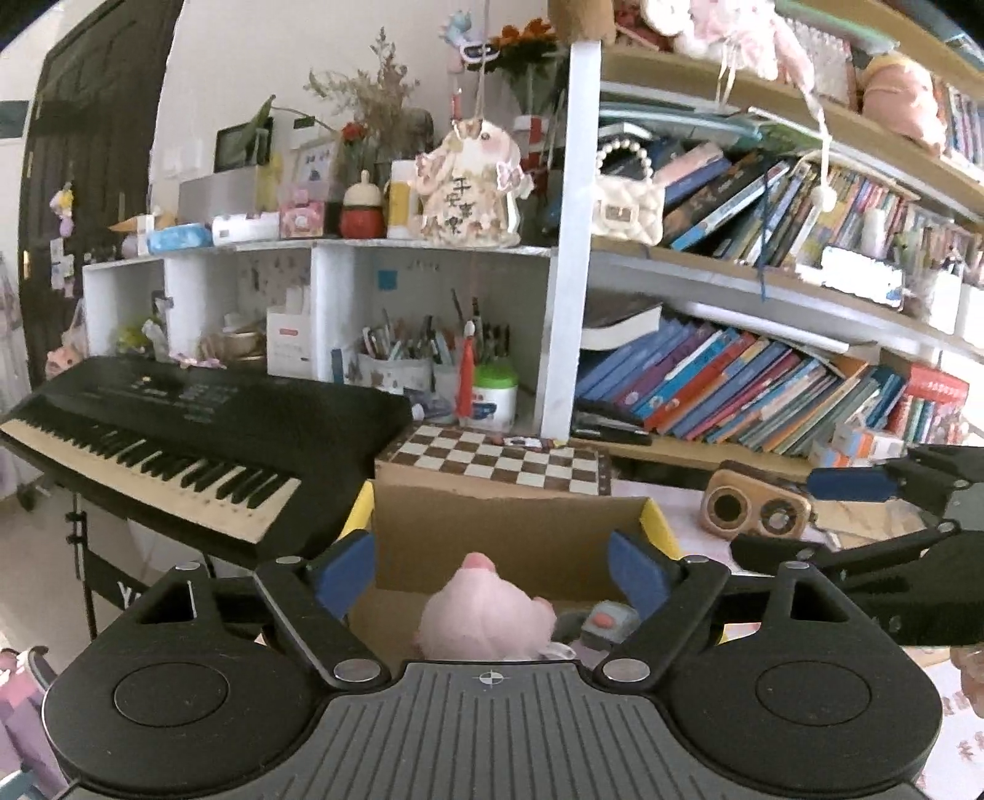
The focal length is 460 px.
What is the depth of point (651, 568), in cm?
10.5
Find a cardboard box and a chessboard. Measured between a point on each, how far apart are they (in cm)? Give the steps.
Cardboard box: at (492, 542), depth ~ 37.4 cm
Chessboard: at (499, 459), depth ~ 57.2 cm
Difference in the image plane ~ 5.5 cm
Depth difference = 57.2 - 37.4 = 19.8 cm
Total distance = sqrt(difference in the image plane**2 + depth difference**2) = sqrt(5.5**2 + 19.8**2) = 20.5 cm
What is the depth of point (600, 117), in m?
0.497
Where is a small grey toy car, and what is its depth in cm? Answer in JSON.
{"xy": [606, 622], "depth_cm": 29.1}
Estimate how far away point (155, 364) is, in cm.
76.3
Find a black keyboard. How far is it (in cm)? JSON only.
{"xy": [185, 425], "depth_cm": 58.9}
